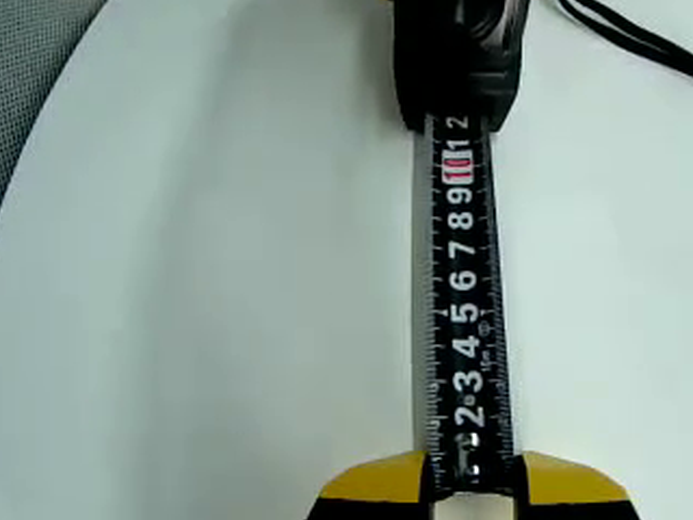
Estimate the camera's range to point (284,451).
[1] 27 cm
[2] 13 cm
[3] 55 cm
[4] 110 cm
=> 2
What's the camera's distance to the blade at pixel (464,293)?
[1] 6 cm
[2] 12 cm
=> 2
How far does the camera sit from point (522,11)?
[1] 22 cm
[2] 4 cm
[3] 12 cm
[4] 7 cm
=> 3
